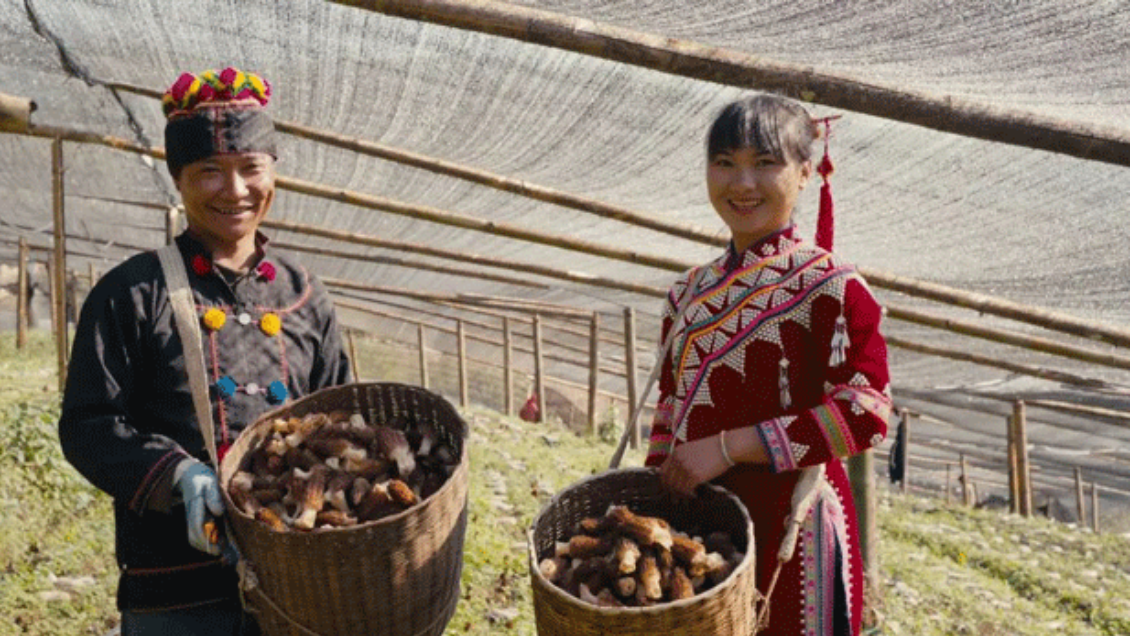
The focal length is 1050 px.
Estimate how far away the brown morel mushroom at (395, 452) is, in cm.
236.1
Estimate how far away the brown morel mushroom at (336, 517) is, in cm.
215.8
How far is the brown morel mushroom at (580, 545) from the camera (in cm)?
222.5
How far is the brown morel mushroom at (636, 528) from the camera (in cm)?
217.0
